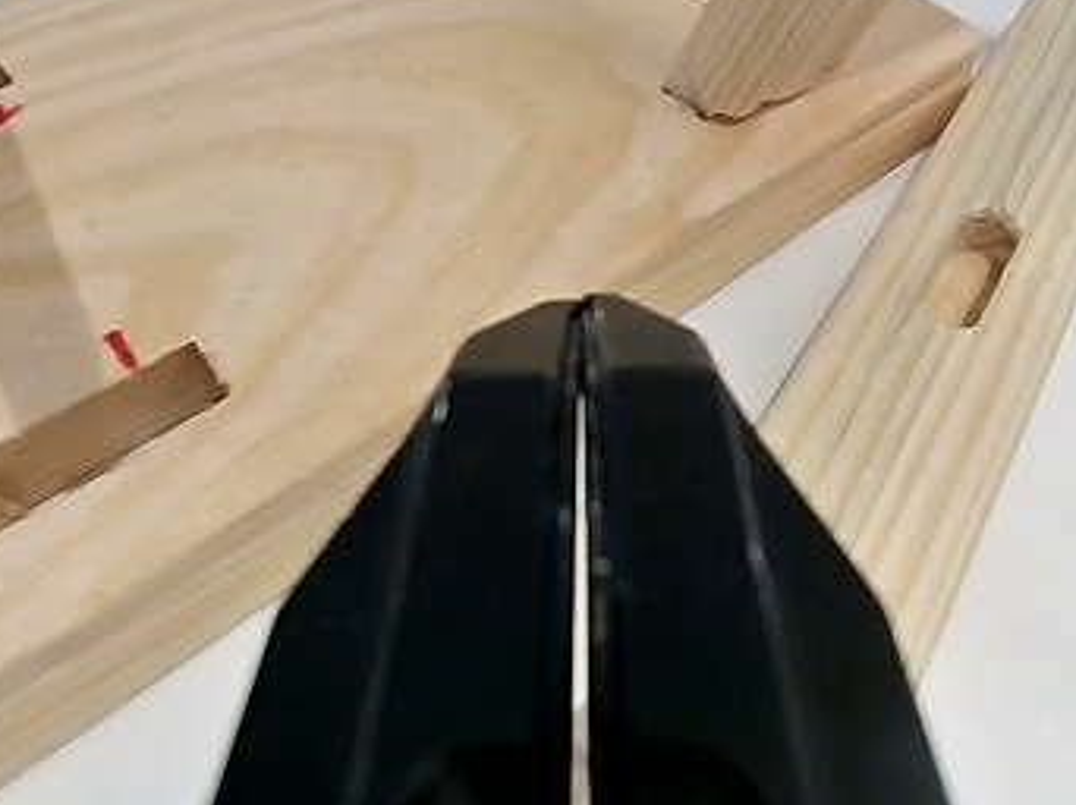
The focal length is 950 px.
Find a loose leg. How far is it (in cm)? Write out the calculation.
Position in the image: (961, 338)
Endpoints: (861, 262), (1061, 346)
Apparent span = √((1061 - 861)² + (346 - 262)²) = 217 px
True span ≈ 3.7 cm
Distance = focal length · true span / apparent span = 950 · 3.7 / 217 = 16.2 cm
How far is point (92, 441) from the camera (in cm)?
14.4
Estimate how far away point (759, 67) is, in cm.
18.4
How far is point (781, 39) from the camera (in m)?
0.181
